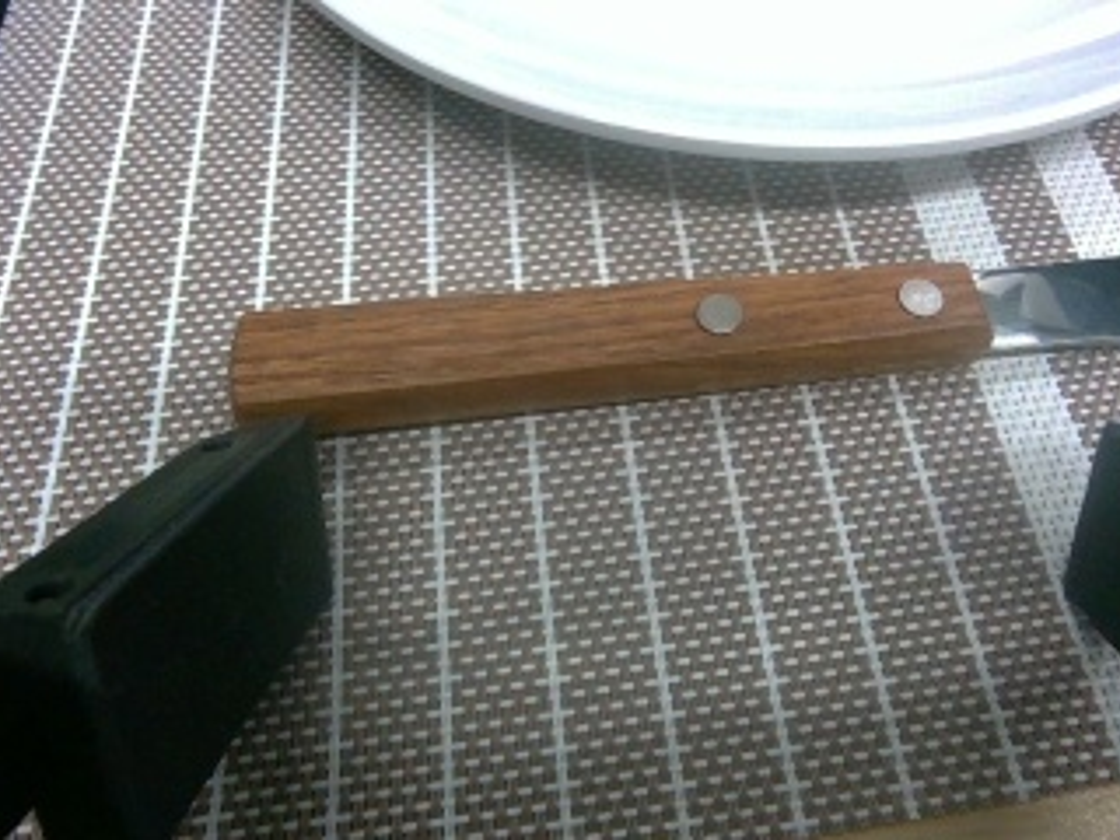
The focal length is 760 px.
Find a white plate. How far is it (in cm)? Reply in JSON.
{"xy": [803, 78], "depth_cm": 12.7}
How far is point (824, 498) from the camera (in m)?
0.100
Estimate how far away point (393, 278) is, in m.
0.114
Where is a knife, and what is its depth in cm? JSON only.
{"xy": [365, 365], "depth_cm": 9.5}
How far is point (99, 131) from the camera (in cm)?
12.7
